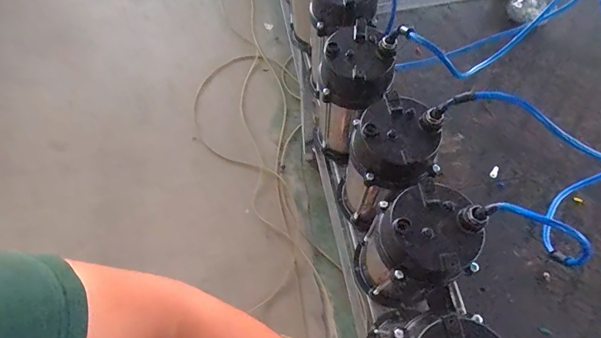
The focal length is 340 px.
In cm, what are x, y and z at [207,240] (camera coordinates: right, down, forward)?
(-41.1, 31.5, 151.9)

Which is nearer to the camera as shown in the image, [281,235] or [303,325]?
[303,325]

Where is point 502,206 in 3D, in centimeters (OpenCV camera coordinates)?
(22.0, 4.1, 37.4)

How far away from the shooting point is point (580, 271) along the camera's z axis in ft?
2.071

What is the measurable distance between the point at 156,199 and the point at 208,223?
0.265m

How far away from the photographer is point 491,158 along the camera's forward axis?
70.9 centimetres

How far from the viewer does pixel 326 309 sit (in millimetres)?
1357

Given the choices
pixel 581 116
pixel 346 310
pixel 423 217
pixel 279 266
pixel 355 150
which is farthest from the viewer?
pixel 279 266

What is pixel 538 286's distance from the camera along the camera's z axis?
629 mm

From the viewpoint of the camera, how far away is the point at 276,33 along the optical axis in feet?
6.643

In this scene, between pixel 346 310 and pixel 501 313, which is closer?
pixel 501 313

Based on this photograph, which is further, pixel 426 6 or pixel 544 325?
pixel 426 6

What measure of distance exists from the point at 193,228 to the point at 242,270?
0.284m

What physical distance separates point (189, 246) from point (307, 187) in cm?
57.8

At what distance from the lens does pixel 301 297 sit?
1.396 metres

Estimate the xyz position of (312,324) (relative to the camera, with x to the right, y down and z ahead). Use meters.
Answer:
(0.048, 0.609, 1.348)

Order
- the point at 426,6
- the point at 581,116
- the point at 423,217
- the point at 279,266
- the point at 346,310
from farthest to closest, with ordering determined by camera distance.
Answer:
the point at 279,266
the point at 346,310
the point at 426,6
the point at 581,116
the point at 423,217

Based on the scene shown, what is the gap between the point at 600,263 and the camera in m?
0.647

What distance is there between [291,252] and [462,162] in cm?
93.3

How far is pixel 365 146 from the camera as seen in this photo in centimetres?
50.1

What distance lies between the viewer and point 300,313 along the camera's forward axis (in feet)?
4.499

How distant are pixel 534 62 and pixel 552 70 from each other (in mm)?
44

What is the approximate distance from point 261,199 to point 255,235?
16.2cm
